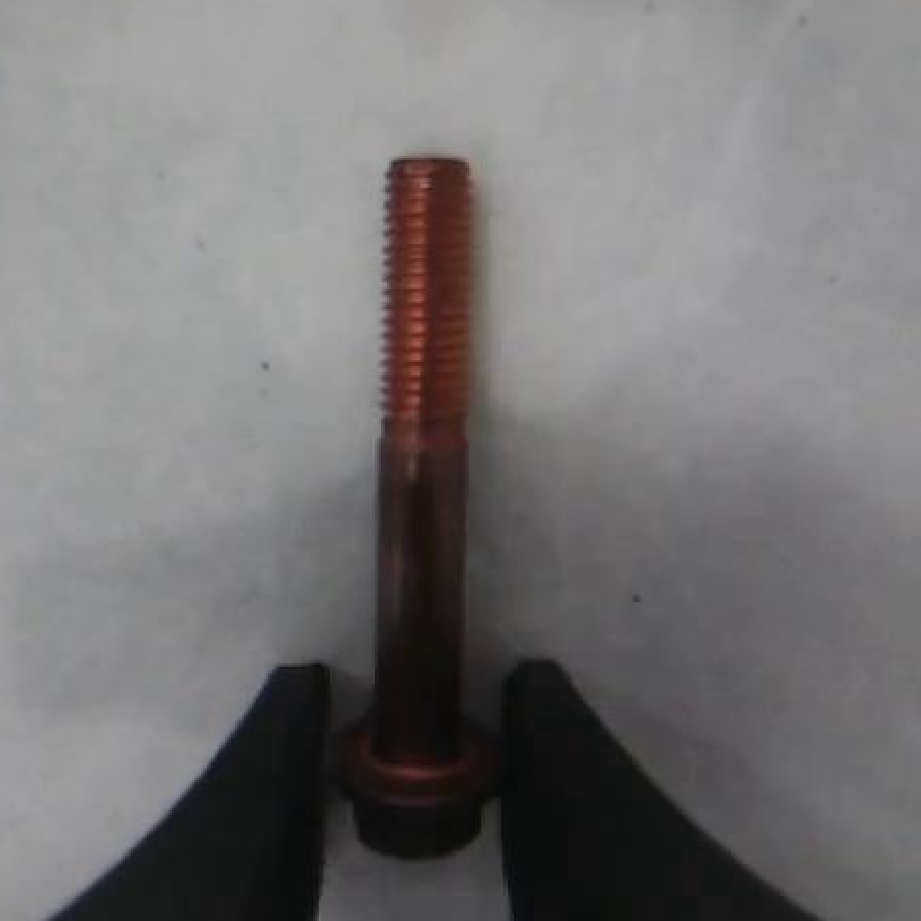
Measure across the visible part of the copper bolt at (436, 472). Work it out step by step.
True span ≈ 7.1 cm
Edge pixels: (413, 858), (456, 160)
Span in the image = √((456 - 413)² + (858 - 160)²) = 699 px
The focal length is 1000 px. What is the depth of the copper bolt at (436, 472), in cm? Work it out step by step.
Distance = focal length × true span / span in the image = 1000 × 7.1 / 699 = 10.2 cm
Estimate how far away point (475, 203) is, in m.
0.107
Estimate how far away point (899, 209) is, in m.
0.107
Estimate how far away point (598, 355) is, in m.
0.111
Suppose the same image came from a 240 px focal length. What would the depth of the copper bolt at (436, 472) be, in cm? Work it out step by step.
Distance = focal length × true span / span in the image = 240 × 7.1 / 699 = 2.4 cm
